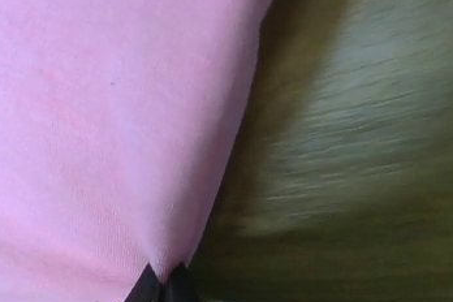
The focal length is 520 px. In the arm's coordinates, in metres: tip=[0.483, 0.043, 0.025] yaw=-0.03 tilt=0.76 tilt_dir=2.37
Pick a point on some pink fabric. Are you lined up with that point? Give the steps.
Pink fabric: pixel (8, 73)
Going straight down, the gripper lands at: (168, 274)
Error right in the picture ~ -0.055 m
Error up in the picture ~ 0.054 m
Picture right, in the arm's axes = (cos(yaw), sin(yaw)) = (cos(-0.03), sin(-0.03)) = (1.000, -0.030)
Picture up, in the arm's axes = (-sin(yaw), cos(yaw)) = (0.030, 1.000)
Move = error right * picture right + error up * picture up = -0.055 * (1.000, -0.030) + 0.054 * (0.030, 1.000) = (-0.053, 0.056) m
Goal = tip + move = (0.483, 0.043) + (-0.053, 0.056) = (0.430, 0.099) m
Distance to move = sqrt((-0.053)**2 + 0.056**2) = 0.077 m
Lined up (within 0.02 m)? 0.077 >= 0.02, so no
